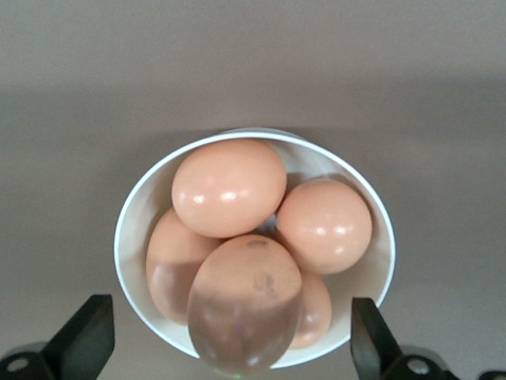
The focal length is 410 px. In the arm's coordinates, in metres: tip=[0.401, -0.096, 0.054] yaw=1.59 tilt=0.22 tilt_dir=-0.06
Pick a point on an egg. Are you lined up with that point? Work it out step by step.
Egg: at (229, 186)
Going straight down, the gripper lands at: (235, 306)
Error right in the image ≈ -0.001 m
Error up in the image ≈ 0.048 m
Image right, in the arm's axes = (cos(yaw), sin(yaw)) = (cos(1.59), sin(1.59)) = (-0.019, 1.000)
Image up, in the arm's axes = (-sin(yaw), cos(yaw)) = (-1.000, -0.019)
Move = error right × image right + error up × image up = -0.001 × (-0.019, 1.000) + 0.048 × (-1.000, -0.019) = (-0.048, -0.002) m
Goal = tip + move = (0.401, -0.096) + (-0.048, -0.002) = (0.353, -0.098) m
Distance to move = √((-0.048)² + (-0.002)²) = 0.048 m
Lined up (within 0.02 m)? 0.048 ≥ 0.02, so no
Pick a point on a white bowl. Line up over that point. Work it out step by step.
White bowl: at (308, 161)
Going straight down, the gripper lands at: (235, 306)
Error right in the image ≈ 0.032 m
Error up in the image ≈ 0.047 m
Image right, in the arm's axes = (cos(yaw), sin(yaw)) = (cos(1.59), sin(1.59)) = (-0.019, 1.000)
Image up, in the arm's axes = (-sin(yaw), cos(yaw)) = (-1.000, -0.019)
Move = error right × image right + error up × image up = 0.032 × (-0.019, 1.000) + 0.047 × (-1.000, -0.019) = (-0.048, 0.031) m
Goal = tip + move = (0.401, -0.096) + (-0.048, 0.031) = (0.353, -0.065) m
Distance to move = √((-0.048)² + 0.031²) = 0.057 m
Lined up to begin with (within 0.02 m)? 0.057 ≥ 0.02, so no
